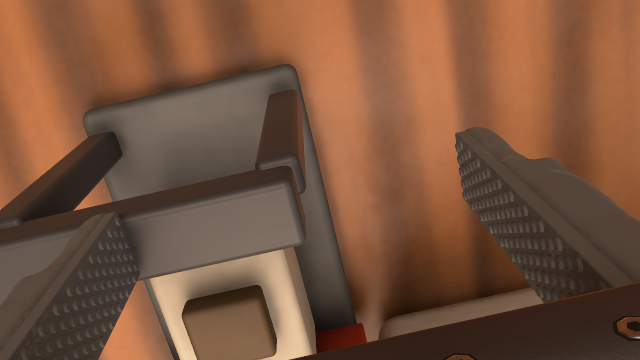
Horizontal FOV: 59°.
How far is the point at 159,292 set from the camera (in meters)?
0.285

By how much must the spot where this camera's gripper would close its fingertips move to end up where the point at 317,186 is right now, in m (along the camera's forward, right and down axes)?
(0.138, 0.007, -0.005)

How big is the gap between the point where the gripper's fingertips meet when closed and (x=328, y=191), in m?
0.155

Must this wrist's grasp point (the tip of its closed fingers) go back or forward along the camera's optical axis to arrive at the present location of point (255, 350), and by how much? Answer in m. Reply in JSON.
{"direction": "forward", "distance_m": 0.097}

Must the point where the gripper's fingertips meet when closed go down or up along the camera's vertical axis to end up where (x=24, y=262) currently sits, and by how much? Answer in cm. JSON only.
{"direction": "down", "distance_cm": 1.9}

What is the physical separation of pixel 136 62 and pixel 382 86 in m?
0.136

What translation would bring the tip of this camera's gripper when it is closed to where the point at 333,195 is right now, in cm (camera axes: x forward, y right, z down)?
(15.6, 1.7, 0.1)

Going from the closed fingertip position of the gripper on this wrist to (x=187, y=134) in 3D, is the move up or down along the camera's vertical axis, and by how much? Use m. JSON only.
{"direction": "up", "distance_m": 0.033}

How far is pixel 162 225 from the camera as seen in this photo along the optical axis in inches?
7.29

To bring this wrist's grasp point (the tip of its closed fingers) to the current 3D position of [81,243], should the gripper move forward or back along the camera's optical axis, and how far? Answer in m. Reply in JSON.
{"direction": "back", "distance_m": 0.023}

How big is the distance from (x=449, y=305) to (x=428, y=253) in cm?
3.7

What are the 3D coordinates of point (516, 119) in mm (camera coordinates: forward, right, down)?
(329, 114, -35)

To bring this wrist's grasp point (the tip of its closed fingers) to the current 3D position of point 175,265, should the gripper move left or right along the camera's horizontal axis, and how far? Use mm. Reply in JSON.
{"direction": "left", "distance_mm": 40}

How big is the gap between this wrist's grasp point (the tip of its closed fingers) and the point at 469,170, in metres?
0.057

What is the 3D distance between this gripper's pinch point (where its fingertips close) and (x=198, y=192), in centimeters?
3.2

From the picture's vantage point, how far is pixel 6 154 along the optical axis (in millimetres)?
323

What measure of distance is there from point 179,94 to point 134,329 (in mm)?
163

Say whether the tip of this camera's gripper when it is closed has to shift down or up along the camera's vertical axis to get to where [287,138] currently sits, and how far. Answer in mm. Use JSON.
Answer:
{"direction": "up", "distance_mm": 24}

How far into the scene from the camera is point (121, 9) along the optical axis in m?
0.299

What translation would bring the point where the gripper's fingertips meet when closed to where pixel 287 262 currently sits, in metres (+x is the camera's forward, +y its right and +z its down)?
(0.102, -0.008, 0.033)
